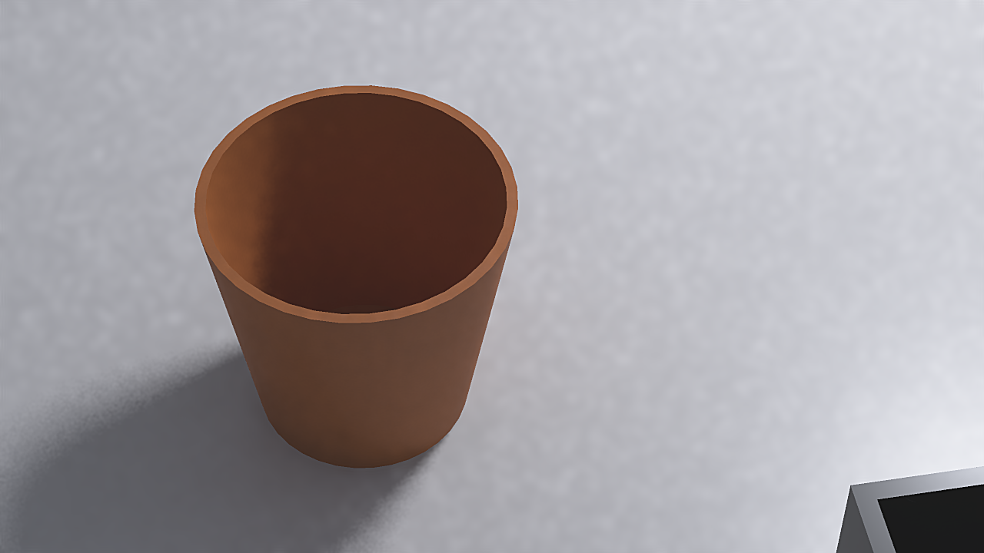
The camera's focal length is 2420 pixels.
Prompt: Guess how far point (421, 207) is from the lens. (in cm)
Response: 69.1

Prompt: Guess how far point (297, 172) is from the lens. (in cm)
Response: 68.2

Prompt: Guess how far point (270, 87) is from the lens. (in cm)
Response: 78.5

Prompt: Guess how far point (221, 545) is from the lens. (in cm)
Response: 66.7

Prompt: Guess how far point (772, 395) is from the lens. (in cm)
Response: 70.5

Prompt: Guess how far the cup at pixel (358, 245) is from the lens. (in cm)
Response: 70.5

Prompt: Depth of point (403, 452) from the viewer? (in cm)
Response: 68.2

